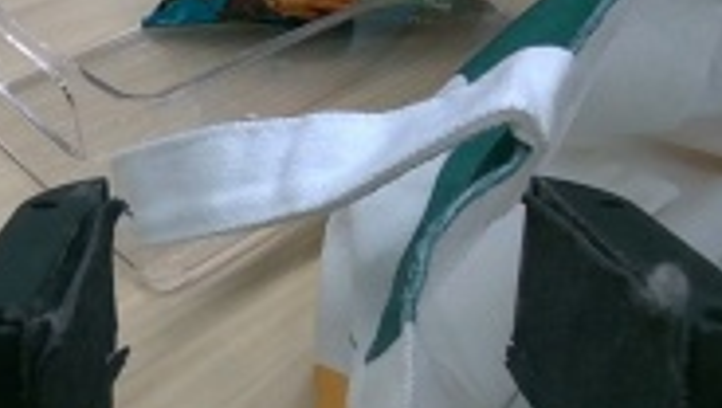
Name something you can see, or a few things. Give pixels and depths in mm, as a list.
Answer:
- white strap [304, 151]: 170 mm

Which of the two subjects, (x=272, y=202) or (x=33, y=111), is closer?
(x=272, y=202)

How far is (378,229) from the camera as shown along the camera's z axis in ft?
0.694

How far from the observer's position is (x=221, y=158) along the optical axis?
175mm

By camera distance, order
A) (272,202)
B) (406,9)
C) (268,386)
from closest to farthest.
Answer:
(272,202) → (268,386) → (406,9)

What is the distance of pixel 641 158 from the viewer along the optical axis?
30.7 cm

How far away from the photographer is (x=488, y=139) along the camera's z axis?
16.2 cm

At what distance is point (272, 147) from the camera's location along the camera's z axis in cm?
17.3

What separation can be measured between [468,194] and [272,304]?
0.149 meters

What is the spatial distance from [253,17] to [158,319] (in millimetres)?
164

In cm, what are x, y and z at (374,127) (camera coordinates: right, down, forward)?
(0.2, -1.5, 16.6)

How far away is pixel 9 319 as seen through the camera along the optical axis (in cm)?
7.0

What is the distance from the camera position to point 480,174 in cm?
15.0

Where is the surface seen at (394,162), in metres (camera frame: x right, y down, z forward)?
(0.005, -0.008, 0.156)

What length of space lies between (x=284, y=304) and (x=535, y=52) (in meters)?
0.148

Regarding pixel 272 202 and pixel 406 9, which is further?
pixel 406 9

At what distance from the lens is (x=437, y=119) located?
0.154 meters

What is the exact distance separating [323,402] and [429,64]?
0.171 metres
